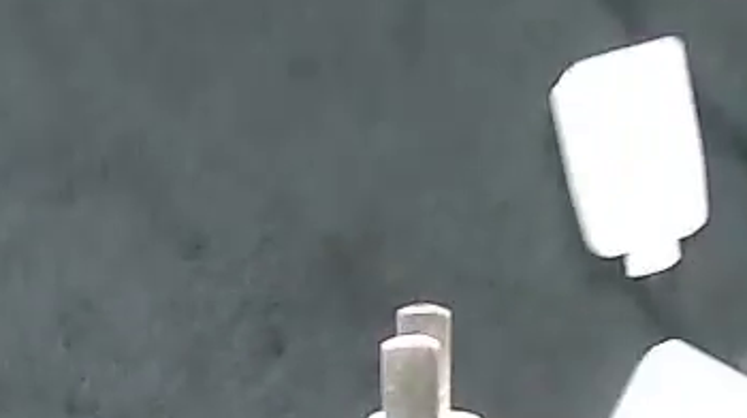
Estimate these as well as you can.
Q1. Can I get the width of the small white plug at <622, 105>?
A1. 3.6 cm

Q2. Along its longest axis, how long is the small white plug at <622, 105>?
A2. 6.1 cm

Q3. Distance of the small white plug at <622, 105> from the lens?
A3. 25.4 cm

